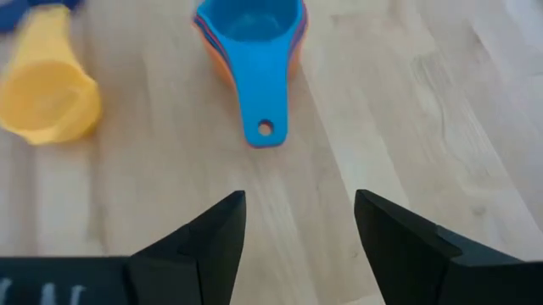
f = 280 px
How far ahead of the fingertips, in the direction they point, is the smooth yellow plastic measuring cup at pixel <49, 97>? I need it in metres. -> 0.130 metres.
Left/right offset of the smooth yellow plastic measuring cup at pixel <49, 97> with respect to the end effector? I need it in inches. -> Left by 7.6 inches.
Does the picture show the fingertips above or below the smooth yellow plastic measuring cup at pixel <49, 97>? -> Below.
